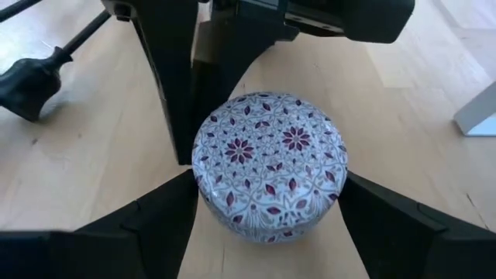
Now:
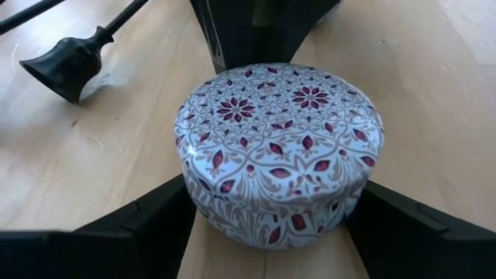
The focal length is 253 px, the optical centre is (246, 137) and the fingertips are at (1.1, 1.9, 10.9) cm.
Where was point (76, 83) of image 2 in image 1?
[34, 102]
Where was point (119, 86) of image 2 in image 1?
[79, 103]
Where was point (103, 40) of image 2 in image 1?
[61, 60]
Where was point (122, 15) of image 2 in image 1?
[79, 37]
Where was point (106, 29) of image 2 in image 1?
[64, 50]
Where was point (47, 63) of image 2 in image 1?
[4, 84]
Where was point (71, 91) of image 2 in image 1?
[30, 111]
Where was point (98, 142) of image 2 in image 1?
[62, 160]
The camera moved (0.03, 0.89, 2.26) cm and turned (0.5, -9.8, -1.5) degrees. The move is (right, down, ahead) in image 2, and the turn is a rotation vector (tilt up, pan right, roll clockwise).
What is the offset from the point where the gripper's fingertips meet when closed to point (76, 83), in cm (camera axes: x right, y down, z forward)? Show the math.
Match in image 1: (34, 102)
Lens distortion: small
Corrected for the turn = (34, 102) rotated by (-0.5, 9.8, 1.5) degrees = (100, 104)
Disparity in x = 100 − 76 = 24 px
Pixels from centre = 100 − 246 = -146 px
Depth = (focal length × move right − pixels from centre × move ahead) / disparity = (253 × 0.03 − (-146) × 2.26) / 24 = (7.59 − (-329.96)) / 24 = 337.55 / 24 = 14.1 cm
Right of the camera ≈ -9.6 cm
Down from the camera ≈ -3.1 cm
Offset = (right, down, depth) − fingertips = (-9.6, -3.1, 14.1) − (1.1, 1.9, 10.9) = (-10.7, -5.0, 3.2) cm
Is that point where the fingertips would close? no
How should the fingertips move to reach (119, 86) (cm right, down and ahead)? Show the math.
Match in image 1: (79, 103)
Lens distortion: small
Corrected for the turn = (79, 103) rotated by (-0.5, 9.8, 1.5) degrees = (136, 105)
Disparity in y = 105 − 86 = 19 px
Pixels from centre = 105 − 137 = -32 px
Depth = (focal length × move down − pixels from centre × move ahead) / disparity = (253 × 0.89 − (-32) × 2.26) / 19 = (225.17 − (-72.32)) / 19 = 297.49 / 19 = 15.7 cm
Right of the camera = (x − centre x) × depth / focal length = (119 − 246) × 15.7 / 253 = -7.9 cm
Down from the camera = (y − centre y) × depth / focal length = (86 − 137) × 15.7 / 253 = -3.2 cm
Offset = (right, down, depth) − fingertips = (-7.9, -3.2, 15.7) − (1.1, 1.9, 10.9) = (-9.0, -5.1, 4.8) cm
Is that point where the fingertips would close? no
